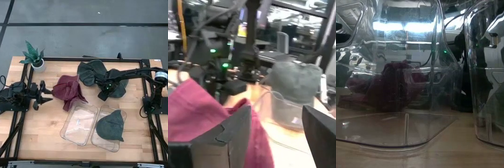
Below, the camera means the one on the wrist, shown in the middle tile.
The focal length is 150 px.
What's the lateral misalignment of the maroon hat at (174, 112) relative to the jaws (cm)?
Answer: Around 14.2 centimetres to the left.
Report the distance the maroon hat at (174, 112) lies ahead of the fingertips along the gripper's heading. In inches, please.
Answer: Around 3.8 inches to go.
